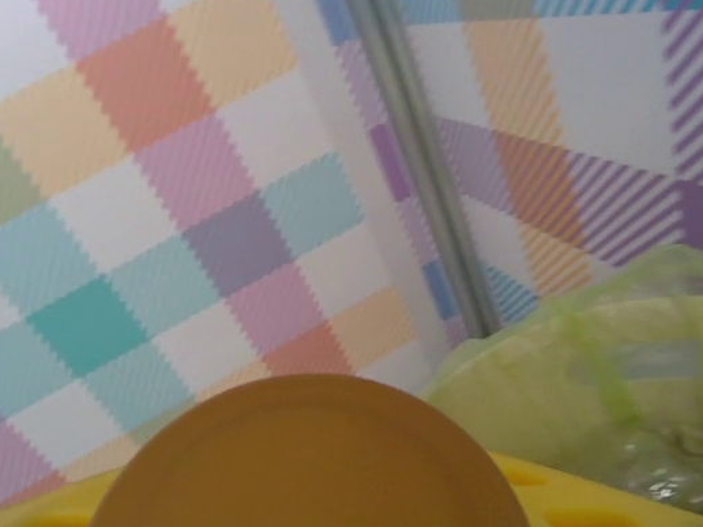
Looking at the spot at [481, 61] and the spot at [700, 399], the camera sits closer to the spot at [700, 399].
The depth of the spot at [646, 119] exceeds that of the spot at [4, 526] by 23.0cm.
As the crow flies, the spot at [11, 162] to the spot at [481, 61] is 40.1cm.
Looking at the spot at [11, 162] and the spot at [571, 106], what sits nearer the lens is the spot at [571, 106].
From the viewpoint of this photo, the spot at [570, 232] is 42.0cm away.
